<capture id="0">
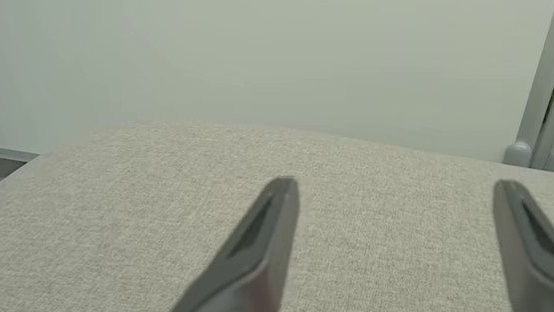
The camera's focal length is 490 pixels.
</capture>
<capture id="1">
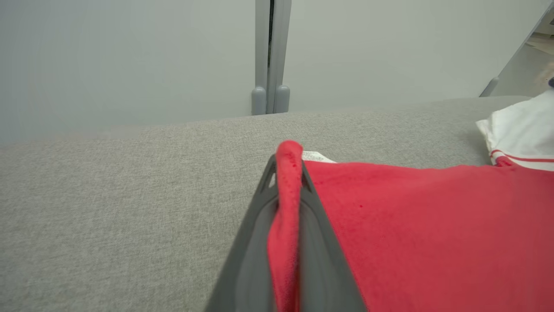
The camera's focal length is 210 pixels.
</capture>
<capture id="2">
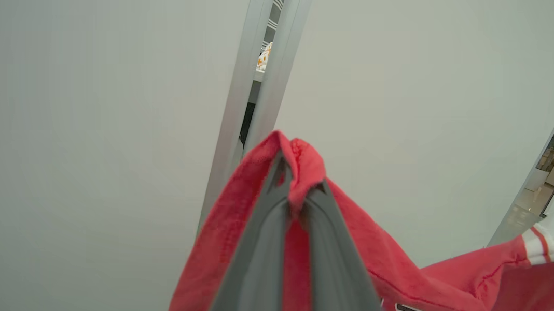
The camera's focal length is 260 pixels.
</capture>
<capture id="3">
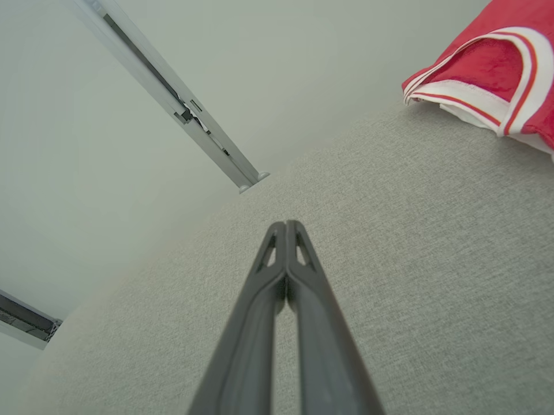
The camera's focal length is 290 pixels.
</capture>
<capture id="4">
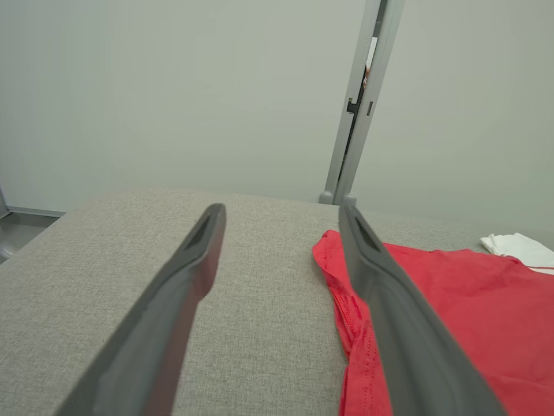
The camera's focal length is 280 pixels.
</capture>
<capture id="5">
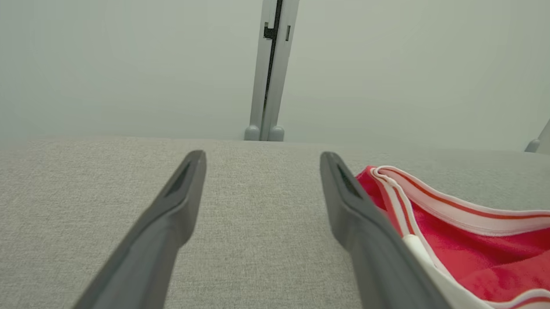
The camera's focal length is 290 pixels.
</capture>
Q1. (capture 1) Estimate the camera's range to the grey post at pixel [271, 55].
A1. 20.7in from the camera.

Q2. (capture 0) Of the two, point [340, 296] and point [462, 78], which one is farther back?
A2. Point [462, 78] is deeper.

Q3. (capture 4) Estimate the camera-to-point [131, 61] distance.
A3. Roughly 25.2in.

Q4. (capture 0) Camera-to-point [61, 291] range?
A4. 10.4in or so.

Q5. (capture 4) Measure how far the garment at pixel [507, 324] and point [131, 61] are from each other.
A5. My estimate is 32.2in.

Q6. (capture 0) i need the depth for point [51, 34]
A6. It's roughly 32.2in from the lens.

